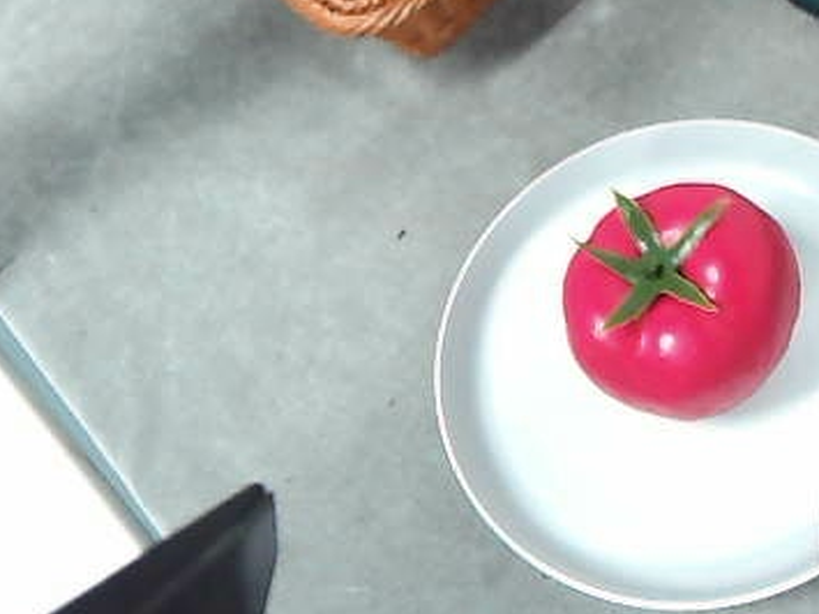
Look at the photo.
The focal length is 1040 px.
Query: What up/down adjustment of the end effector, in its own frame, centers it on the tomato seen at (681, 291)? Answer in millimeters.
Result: 55 mm down
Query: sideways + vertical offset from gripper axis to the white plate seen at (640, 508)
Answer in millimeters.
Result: 31 mm to the right, then 140 mm down
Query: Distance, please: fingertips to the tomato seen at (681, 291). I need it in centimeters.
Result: About 21.1 cm
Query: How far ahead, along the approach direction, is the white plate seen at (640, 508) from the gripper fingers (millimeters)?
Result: About 204 mm
